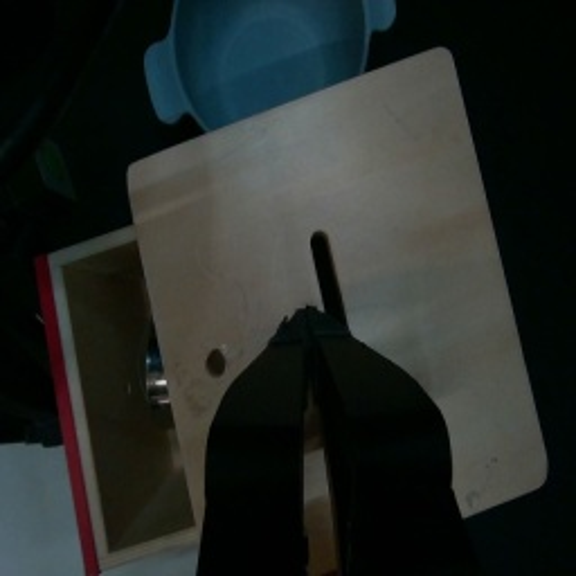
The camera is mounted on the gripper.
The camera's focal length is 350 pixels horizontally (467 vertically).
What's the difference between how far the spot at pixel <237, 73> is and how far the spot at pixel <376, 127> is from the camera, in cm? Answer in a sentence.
The distance from the camera to the spot at pixel <237, 73> exceeds that to the spot at pixel <376, 127> by 9.8 centimetres.
